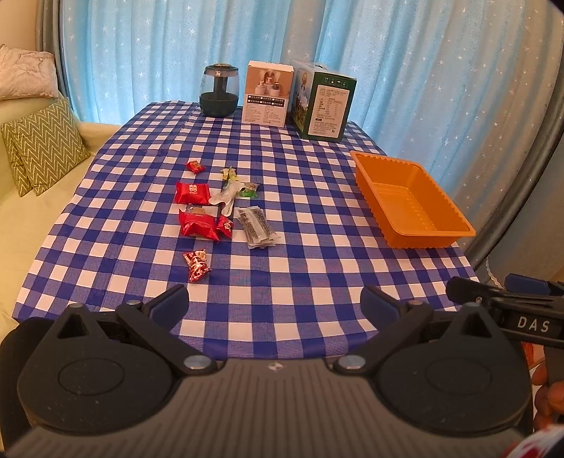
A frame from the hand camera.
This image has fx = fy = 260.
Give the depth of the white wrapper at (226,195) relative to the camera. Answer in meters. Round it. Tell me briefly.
About 0.45 m from the camera.
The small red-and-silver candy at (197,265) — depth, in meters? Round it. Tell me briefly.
About 0.34 m.
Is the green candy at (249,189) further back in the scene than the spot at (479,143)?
No.
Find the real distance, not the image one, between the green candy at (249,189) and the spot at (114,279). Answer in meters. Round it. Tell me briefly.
They're about 0.29 m apart.
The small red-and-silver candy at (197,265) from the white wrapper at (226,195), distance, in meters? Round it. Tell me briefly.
Around 0.16 m, point to point.
